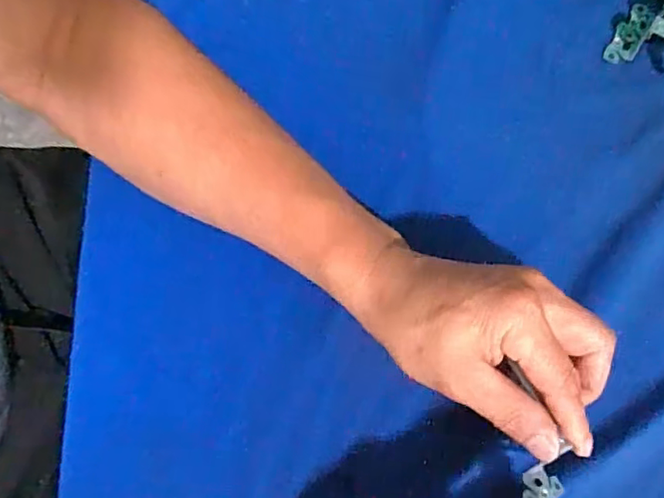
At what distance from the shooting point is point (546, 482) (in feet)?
0.888

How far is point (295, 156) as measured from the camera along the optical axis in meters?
0.322

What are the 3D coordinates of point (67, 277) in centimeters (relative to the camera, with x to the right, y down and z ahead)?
(-19.3, 2.5, 46.2)

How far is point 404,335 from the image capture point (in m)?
0.275

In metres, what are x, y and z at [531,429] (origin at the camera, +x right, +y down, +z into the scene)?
(0.099, 0.089, 0.255)

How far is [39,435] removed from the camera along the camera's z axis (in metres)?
0.438

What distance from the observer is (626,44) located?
36.9 cm

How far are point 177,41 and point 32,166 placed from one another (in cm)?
20.7

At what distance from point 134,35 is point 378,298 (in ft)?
0.617

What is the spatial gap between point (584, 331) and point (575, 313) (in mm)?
10

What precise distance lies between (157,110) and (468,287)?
0.187m

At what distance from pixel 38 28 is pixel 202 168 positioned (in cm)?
9.7

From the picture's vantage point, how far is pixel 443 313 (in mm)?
261

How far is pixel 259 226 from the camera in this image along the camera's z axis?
31.5 cm

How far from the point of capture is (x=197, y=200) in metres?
0.333

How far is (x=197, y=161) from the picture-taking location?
316 millimetres

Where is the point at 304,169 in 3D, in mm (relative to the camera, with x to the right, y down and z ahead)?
(-12, -41, 318)
